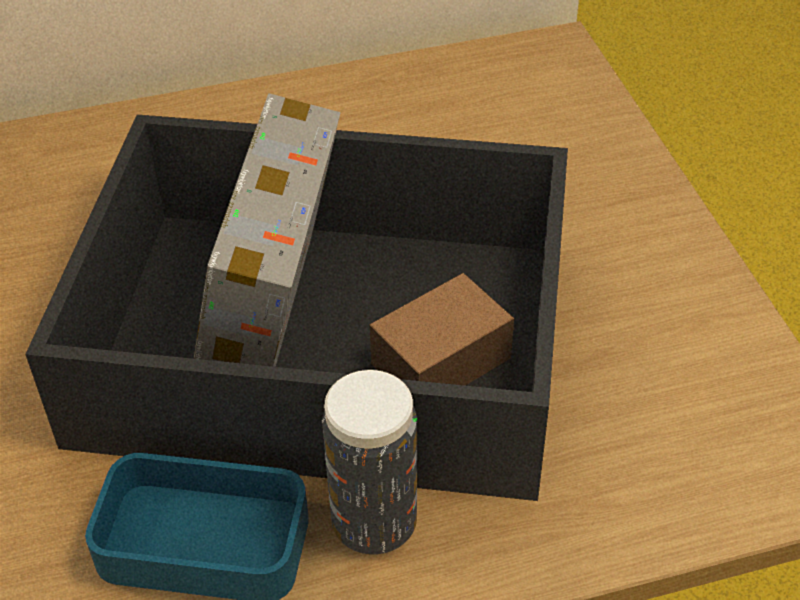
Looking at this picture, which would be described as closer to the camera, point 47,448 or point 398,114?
point 47,448

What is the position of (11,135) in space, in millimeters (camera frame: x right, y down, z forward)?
(-416, -176, 1326)

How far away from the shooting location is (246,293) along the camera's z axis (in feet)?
3.102

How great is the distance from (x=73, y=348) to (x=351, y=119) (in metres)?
0.492

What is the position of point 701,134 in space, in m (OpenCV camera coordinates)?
(0.669, -0.367, 2.750)

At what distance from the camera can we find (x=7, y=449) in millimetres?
1035

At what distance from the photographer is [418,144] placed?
111.7 centimetres

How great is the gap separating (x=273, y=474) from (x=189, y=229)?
13.38 inches

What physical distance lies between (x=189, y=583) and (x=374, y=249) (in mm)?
395

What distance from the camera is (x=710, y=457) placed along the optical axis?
1020mm

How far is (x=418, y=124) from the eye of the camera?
1330 mm

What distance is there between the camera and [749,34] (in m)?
3.014

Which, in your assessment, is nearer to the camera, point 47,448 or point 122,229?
point 47,448

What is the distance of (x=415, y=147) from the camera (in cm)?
112.0

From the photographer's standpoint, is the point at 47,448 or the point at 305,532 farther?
the point at 47,448

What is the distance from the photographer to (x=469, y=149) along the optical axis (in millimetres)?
1113

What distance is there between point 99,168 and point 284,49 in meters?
0.269

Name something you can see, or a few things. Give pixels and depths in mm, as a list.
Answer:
- tray (199, 527): 976 mm
- jar (371, 461): 867 mm
